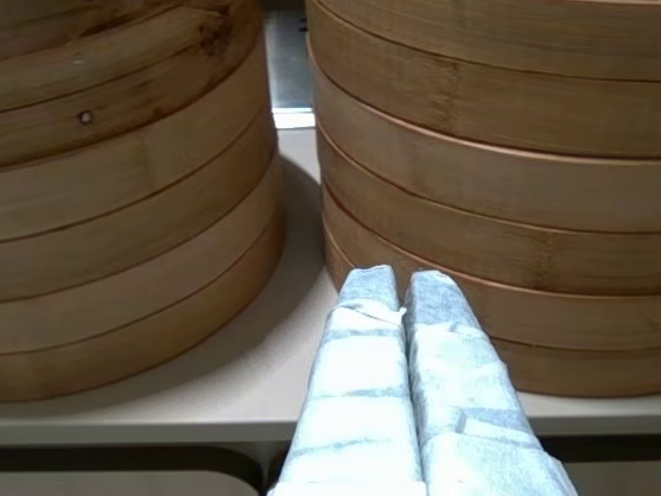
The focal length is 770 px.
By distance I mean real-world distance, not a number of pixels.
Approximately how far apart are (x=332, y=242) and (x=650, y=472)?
18.8cm

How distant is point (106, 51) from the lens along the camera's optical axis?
287 millimetres

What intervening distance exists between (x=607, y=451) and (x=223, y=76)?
0.241 metres

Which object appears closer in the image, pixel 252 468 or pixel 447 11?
pixel 447 11

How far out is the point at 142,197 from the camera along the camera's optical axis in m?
0.322

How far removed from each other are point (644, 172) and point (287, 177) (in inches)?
9.59

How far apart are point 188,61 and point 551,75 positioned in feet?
0.461

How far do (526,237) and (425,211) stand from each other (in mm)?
43

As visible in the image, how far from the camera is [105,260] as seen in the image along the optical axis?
32.5cm

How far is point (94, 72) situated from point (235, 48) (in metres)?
0.071

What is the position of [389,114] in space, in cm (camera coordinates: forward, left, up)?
(31.1, -2.3, 5.2)

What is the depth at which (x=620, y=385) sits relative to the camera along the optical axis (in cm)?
33.7

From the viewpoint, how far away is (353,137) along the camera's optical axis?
0.333 meters

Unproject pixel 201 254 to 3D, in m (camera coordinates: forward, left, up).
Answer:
(0.354, 0.059, -0.003)

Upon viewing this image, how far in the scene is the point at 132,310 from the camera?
34.3cm

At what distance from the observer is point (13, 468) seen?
1.180 ft

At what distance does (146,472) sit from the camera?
0.355 m

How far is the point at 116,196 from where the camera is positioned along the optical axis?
31.4 cm

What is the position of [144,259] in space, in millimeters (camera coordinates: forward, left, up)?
(334, 80, -5)

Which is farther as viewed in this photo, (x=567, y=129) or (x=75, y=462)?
(x=75, y=462)
